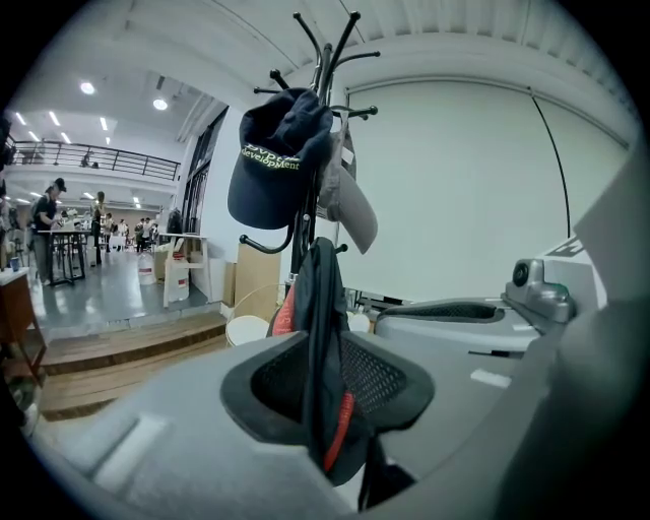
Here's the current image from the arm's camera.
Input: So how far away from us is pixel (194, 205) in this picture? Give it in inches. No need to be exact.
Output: Somewhere near 124 inches.
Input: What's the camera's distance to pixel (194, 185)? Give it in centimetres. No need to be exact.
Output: Somewhere near 327 centimetres.
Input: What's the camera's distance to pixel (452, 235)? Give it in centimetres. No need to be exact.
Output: The camera is 80 centimetres from pixel (452, 235).
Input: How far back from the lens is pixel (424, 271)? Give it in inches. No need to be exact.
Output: Depth: 35 inches.
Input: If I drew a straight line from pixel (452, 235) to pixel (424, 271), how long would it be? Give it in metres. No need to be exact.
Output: roughly 0.30 metres
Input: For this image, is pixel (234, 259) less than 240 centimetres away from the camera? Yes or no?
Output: yes
